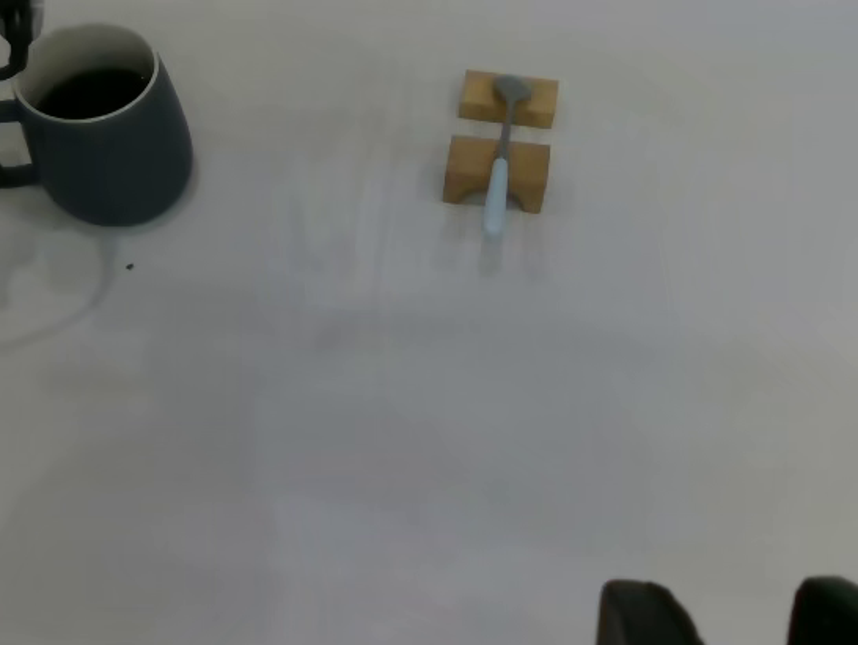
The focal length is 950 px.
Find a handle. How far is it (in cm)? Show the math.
Pixel: (500, 172)
Edges: (492, 238), (500, 158)
Span in pixels = sqrt((500 - 492)^2 + (238 - 158)^2) = 80 px
Physical span: about 4.9 cm
Distance = focal length * physical span / span in pixels = 950 * 4.9 / 80 = 58.2 cm
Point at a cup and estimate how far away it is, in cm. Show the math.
Pixel: (115, 169)
Edges: (31, 150), (177, 99)
Span in pixels = sqrt((177 - 31)^2 + (150 - 99)^2) = 155 px
Physical span: about 8.6 cm
Distance = focal length * physical span / span in pixels = 950 * 8.6 / 155 = 52.7 cm
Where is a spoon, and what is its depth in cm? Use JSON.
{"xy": [514, 90], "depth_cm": 61.9}
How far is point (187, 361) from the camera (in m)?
0.531
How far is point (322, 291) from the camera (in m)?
0.554
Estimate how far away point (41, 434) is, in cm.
50.9
